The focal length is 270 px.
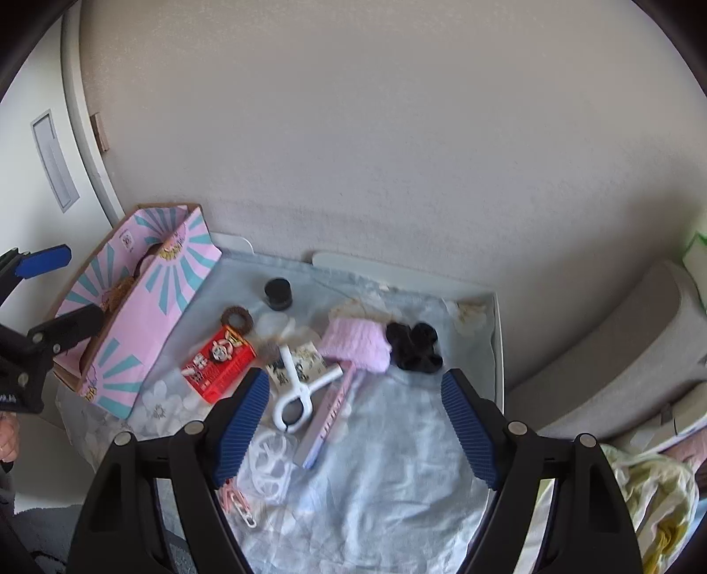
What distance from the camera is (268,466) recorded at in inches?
9.15

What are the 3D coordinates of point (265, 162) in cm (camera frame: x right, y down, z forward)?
(-10.5, -16.5, 28.2)

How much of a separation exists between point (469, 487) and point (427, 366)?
0.492ft

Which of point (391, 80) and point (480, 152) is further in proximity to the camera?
point (480, 152)

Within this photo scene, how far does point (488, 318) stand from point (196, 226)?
0.436 m

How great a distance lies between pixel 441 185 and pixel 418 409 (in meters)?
0.245

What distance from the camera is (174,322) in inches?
12.83

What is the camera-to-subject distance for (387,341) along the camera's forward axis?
297 millimetres

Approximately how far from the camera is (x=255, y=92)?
0.691 feet

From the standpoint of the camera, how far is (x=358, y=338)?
0.961ft

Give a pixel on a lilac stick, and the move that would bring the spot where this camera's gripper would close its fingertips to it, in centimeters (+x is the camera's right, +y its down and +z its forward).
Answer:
[330,415], offset (-2.4, 8.0, 12.9)

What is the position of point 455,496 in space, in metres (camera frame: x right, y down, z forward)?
(0.108, 0.207, 0.218)

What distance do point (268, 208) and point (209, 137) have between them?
13.1 cm

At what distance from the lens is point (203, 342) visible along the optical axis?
12.47 inches

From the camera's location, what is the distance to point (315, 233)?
35.5cm

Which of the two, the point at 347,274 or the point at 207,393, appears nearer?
the point at 207,393

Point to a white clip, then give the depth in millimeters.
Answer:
[298, 389], 257 millimeters

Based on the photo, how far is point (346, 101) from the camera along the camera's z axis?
0.686 ft

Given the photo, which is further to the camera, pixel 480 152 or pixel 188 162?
pixel 188 162
